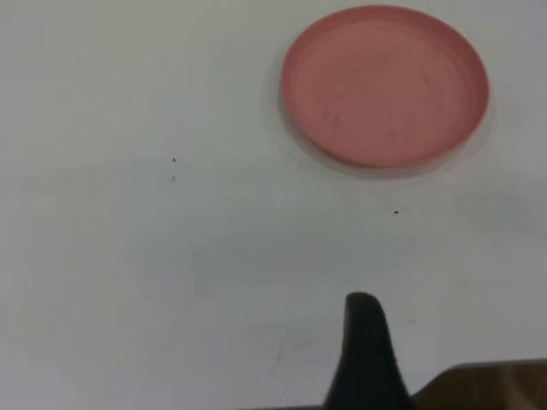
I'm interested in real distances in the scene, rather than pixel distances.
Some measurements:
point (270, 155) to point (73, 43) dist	22.9cm
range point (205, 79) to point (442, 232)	26.6cm
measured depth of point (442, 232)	46.7cm
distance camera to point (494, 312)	44.5cm
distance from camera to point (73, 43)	52.2cm
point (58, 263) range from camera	44.5cm
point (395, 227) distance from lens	46.7cm
